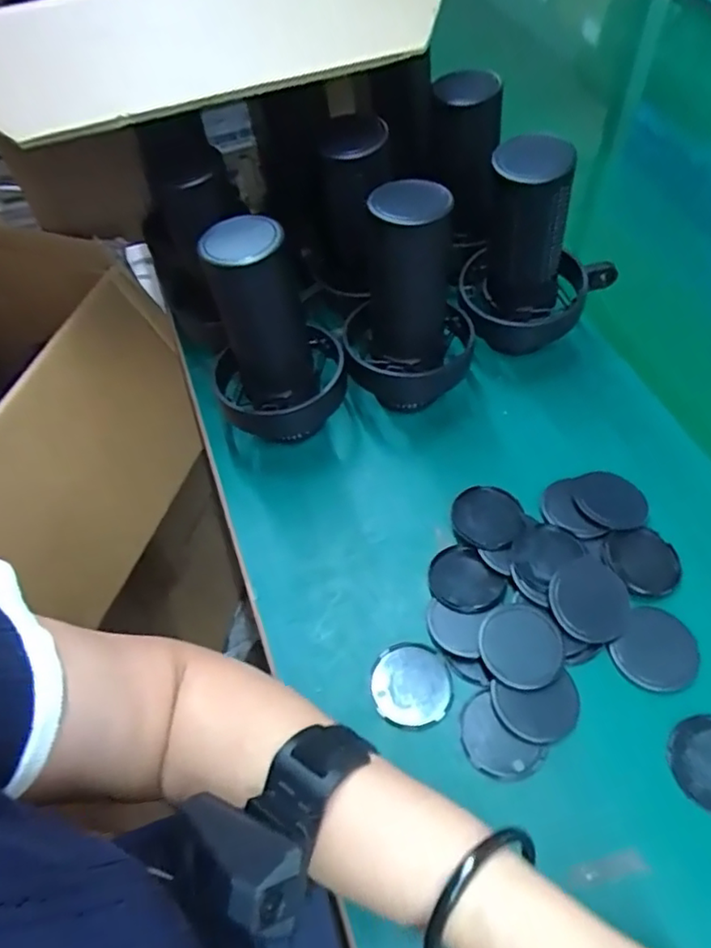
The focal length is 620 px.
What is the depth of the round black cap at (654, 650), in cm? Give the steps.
Endpoints: (624, 632), (696, 678)
Physical size ≈ 5.2 cm
Apparent size = √((696 - 624)² + (678 - 632)²) = 85 px
Distance from the camera = focal length × physical size / apparent size = 620 × 5.2 / 85 = 37.9 cm
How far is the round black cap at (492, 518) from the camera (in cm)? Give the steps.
Endpoints: (451, 518), (524, 518)
Physical size ≈ 5.1 cm
Apparent size = 524 - 451 = 73 px
Distance from the camera = focal length × physical size / apparent size = 620 × 5.1 / 73 = 43.3 cm
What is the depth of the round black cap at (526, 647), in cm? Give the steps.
Endpoints: (521, 603), (521, 690)
Physical size ≈ 5.3 cm
Apparent size = 690 - 603 = 87 px
Distance from the camera = focal length × physical size / apparent size = 620 × 5.3 / 87 = 37.8 cm
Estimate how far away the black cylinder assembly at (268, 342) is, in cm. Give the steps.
Endpoints: (260, 215), (288, 442)
Physical size ≈ 16.1 cm
Apparent size = √((288 - 260)² + (442 - 215)²) = 229 px
Distance from the camera = focal length × physical size / apparent size = 620 × 16.1 / 229 = 43.6 cm
